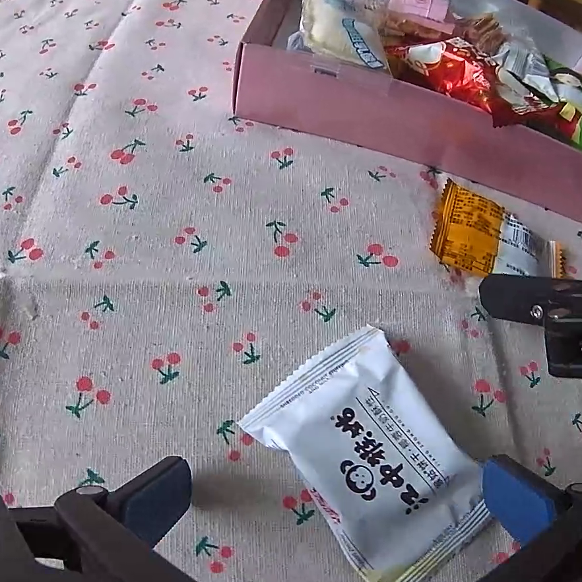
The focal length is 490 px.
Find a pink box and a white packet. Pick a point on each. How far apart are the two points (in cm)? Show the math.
Pink box: at (309, 93), depth ≈ 20.7 cm
White packet: at (400, 498), depth ≈ 15.8 cm
Difference in the image plane ≈ 17.2 cm
Depth difference = 20.7 - 15.8 = 4.9 cm
Total distance = √(difference in the image plane² + depth difference²) = √(17.2² + 4.9²) = 17.9 cm
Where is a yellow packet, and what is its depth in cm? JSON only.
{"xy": [478, 236], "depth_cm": 21.5}
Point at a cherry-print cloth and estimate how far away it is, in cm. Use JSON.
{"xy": [67, 266], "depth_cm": 17.6}
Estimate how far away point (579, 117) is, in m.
0.237
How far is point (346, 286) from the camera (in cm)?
19.9
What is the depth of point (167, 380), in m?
0.168
